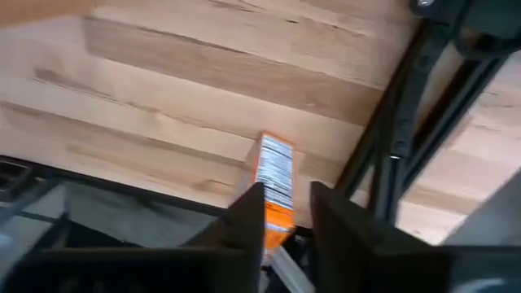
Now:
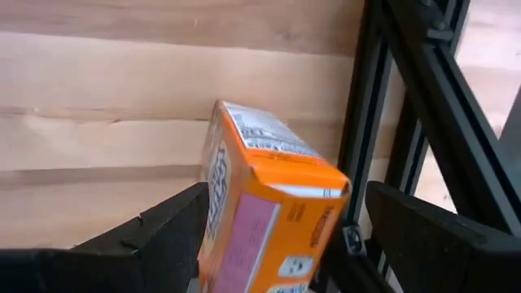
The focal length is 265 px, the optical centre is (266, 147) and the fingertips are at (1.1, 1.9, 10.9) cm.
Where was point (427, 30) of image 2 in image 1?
[391, 150]
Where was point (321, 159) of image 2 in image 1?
[288, 209]
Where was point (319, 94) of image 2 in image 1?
[332, 143]
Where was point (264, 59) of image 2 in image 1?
[300, 115]
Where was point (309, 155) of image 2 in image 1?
[283, 205]
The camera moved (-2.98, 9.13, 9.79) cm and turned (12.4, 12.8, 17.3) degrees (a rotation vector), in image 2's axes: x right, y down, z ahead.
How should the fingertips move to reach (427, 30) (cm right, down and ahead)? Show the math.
Match in image 1: (391, 150)
Lens distortion: small
Without the rotation = (391, 150) rotated by (-12.4, -12.8, -17.3) degrees = (330, 178)
Shift in y = 178 - 30 = 148 px
Pixels from centre = 178 - 147 = 31 px
Depth = (focal length * move down - pixels from centre * move ahead) / shift = (265 * 9.13 - 31 * 9.79) / 148 = (2419.45 - 303.49) / 148 = 2115.96 / 148 = 14.3 cm
Right of the camera = (x - centre x) * depth / focal length = (427 - 266) * 14.3 / 265 = 8.7 cm
Down from the camera = (y - centre y) * depth / focal length = (30 - 147) * 14.3 / 265 = -6.3 cm
Offset = (right, down, depth) - fingertips = (8.7, -6.3, 14.3) - (1.1, 1.9, 10.9) = (7.6, -8.2, 3.4) cm
Between the fingers? no
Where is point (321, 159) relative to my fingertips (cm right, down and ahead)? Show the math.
Match in image 1: (288, 209)
Lens distortion: small
Without the rotation = (288, 209) rotated by (-12.4, -12.8, -17.3) degrees = (257, 272)
Shift in y = 272 - 159 = 113 px
Pixels from centre = 272 - 147 = 125 px
Depth = (focal length * move down - pixels from centre * move ahead) / shift = (265 * 9.13 - 125 * 9.79) / 113 = (2419.45 - 1223.75) / 113 = 1195.7 / 113 = 10.6 cm
Right of the camera = (x - centre x) * depth / focal length = (321 - 266) * 10.6 / 265 = 2.2 cm
Down from the camera = (y - centre y) * depth / focal length = (159 - 147) * 10.6 / 265 = 0.5 cm
Offset = (right, down, depth) - fingertips = (2.2, 0.5, 10.6) - (1.1, 1.9, 10.9) = (1.1, -1.4, -0.3) cm
Between the fingers? maybe
